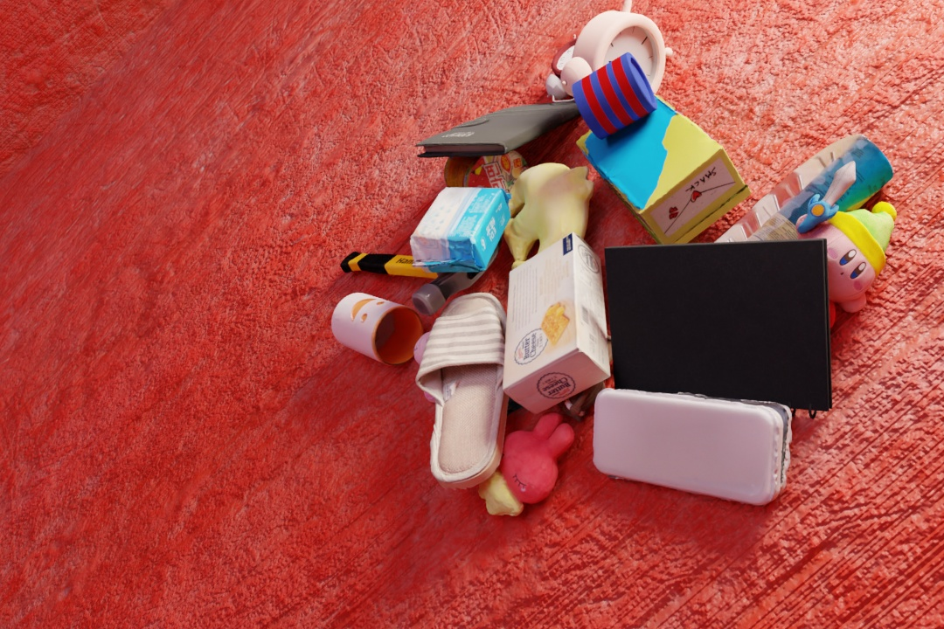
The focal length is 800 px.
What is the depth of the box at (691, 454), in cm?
78.7
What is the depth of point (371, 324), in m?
1.060
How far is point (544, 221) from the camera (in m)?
1.013
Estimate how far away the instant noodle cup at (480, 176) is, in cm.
113.9
